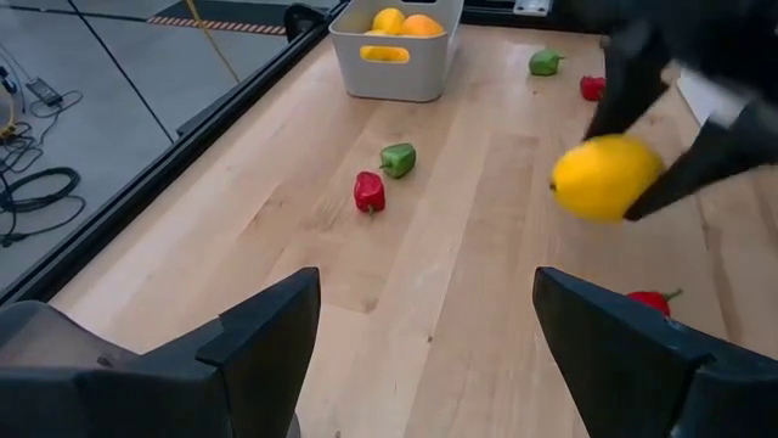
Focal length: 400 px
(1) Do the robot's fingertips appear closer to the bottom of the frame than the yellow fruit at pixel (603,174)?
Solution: Yes
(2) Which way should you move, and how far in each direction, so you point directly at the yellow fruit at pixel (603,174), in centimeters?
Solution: Right by 11.5 centimetres / up by 0.3 centimetres
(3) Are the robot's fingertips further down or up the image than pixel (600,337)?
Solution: Up
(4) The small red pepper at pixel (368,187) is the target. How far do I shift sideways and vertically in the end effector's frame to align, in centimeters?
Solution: Left by 3.2 centimetres / down by 3.4 centimetres
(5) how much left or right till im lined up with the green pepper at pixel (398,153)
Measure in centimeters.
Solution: Left by 0.6 centimetres
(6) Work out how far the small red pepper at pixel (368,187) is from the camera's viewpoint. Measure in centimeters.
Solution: 35.1 centimetres
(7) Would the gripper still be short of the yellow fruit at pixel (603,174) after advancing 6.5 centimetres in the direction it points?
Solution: Yes
